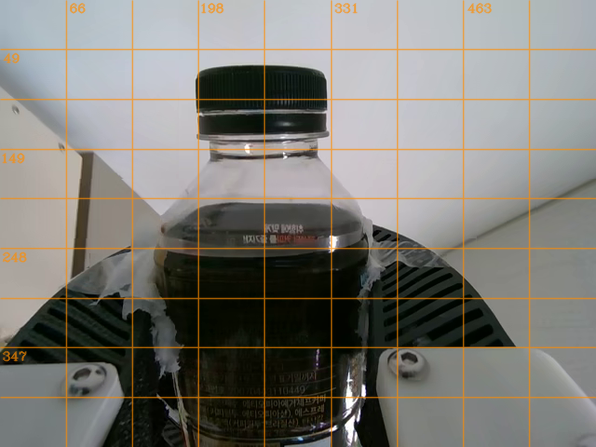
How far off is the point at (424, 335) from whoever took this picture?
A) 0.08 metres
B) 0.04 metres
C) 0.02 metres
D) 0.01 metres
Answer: A)
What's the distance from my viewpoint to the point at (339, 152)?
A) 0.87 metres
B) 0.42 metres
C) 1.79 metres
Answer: A)
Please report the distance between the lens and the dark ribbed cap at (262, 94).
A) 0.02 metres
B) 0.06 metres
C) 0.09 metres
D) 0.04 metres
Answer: C)
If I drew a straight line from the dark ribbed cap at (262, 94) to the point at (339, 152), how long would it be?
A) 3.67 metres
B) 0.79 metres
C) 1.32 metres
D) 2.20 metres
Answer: B)
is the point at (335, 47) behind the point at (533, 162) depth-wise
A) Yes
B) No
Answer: B)
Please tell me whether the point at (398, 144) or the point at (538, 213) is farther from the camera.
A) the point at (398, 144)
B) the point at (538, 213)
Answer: B)
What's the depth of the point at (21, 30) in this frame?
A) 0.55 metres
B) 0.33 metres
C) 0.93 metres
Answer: A)
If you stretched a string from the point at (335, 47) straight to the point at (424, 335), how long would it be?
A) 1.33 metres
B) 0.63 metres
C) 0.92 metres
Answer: B)
